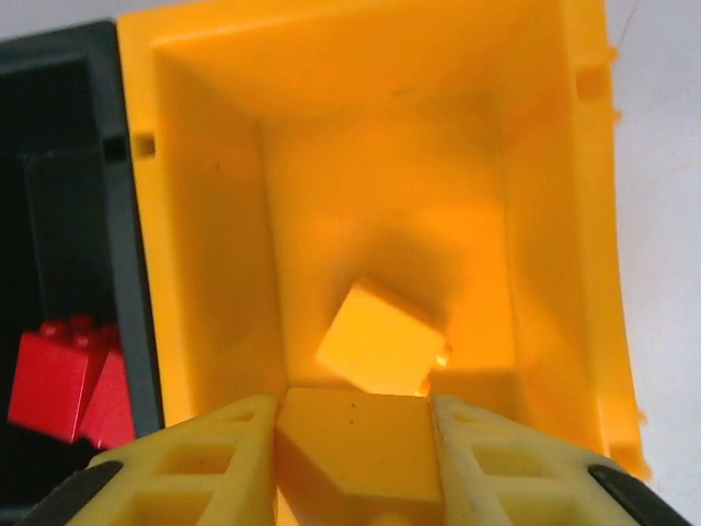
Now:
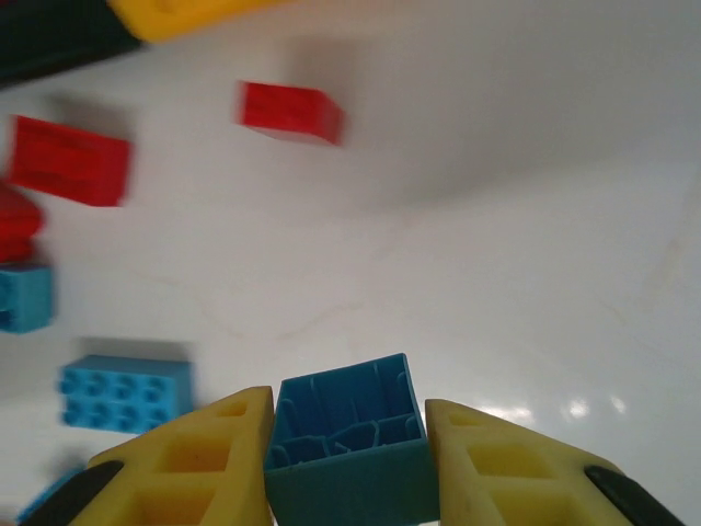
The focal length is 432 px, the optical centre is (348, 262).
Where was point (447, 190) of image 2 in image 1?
out of view
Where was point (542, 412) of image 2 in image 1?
out of view
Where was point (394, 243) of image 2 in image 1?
out of view
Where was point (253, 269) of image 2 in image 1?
out of view
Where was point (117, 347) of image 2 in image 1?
out of view
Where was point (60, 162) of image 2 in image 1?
out of view
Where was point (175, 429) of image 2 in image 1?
on the gripper
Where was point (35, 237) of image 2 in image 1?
out of view
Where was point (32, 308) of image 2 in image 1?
out of view
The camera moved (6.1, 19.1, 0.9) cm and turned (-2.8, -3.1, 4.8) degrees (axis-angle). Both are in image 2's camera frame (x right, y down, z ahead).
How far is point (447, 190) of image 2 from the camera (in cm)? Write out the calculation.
Same point in image 1: out of view, so can't triangulate
Depth by eye ~ 18.3 cm
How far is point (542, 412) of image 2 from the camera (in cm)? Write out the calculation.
Same point in image 1: out of view, so can't triangulate
Depth by eye ~ 18.7 cm
